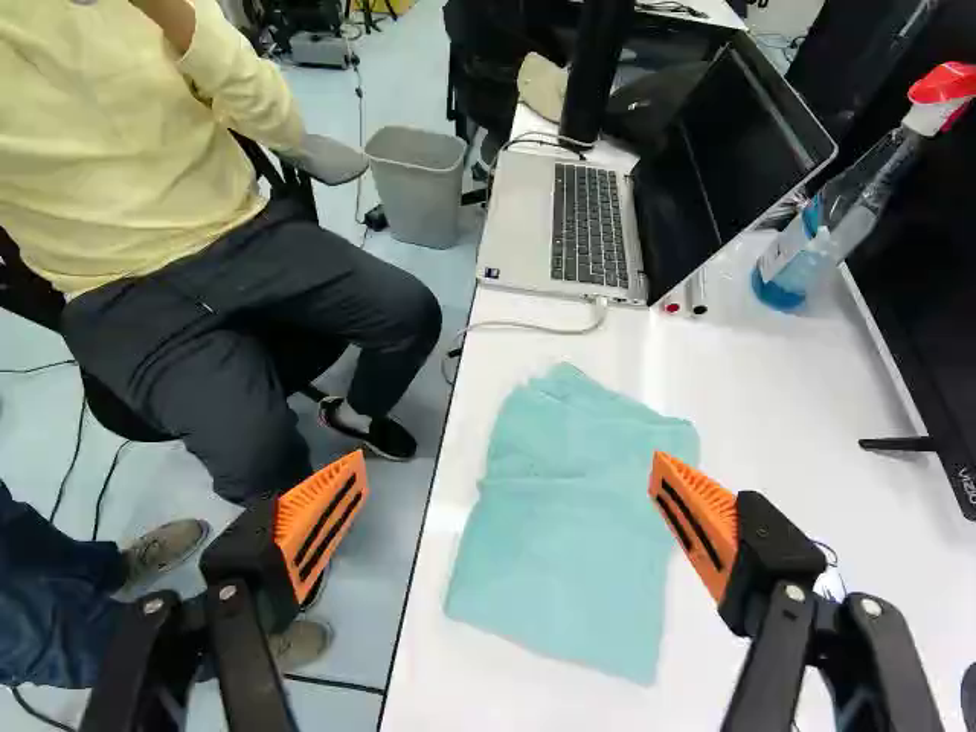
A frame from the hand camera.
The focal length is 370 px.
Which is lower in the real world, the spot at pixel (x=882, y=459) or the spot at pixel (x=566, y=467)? It's the spot at pixel (x=882, y=459).
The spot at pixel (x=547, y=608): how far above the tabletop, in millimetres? It's 18 millimetres up.
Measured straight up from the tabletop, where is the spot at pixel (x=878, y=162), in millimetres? It's 178 millimetres up.
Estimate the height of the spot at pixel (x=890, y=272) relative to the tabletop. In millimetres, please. Its height is 91 millimetres.
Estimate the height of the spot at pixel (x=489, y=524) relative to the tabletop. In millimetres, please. It's 18 millimetres up.
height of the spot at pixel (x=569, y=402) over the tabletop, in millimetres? It's 17 millimetres up.
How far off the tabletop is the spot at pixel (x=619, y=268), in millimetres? It's 15 millimetres up.
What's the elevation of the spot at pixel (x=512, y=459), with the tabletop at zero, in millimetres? It's 22 millimetres up.
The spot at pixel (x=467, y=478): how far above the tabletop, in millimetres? Its height is 0 millimetres.
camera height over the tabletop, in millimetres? It's 333 millimetres up.
